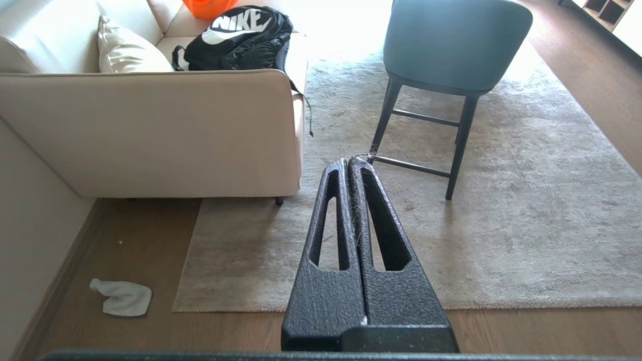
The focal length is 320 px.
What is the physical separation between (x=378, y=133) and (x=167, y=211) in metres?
0.931

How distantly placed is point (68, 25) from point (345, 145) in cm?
110.8

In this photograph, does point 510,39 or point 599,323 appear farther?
point 599,323

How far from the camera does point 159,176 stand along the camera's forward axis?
3.682ft

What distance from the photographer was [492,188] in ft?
4.616

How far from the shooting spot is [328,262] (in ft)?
3.887

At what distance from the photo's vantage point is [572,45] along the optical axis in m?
2.145

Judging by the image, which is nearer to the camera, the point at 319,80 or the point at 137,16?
the point at 137,16

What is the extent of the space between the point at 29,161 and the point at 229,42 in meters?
0.761

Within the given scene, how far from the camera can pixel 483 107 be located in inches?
68.82

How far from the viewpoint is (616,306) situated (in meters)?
1.118

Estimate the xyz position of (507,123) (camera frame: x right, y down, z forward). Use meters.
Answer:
(0.963, -0.313, 1.669)

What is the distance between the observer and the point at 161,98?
0.869 meters

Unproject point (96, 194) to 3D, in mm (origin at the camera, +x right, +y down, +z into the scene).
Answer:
(-846, 41, 1205)

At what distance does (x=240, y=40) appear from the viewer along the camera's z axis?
1223 millimetres

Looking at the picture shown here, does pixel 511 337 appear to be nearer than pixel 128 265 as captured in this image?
Yes

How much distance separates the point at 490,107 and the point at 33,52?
191.1 centimetres
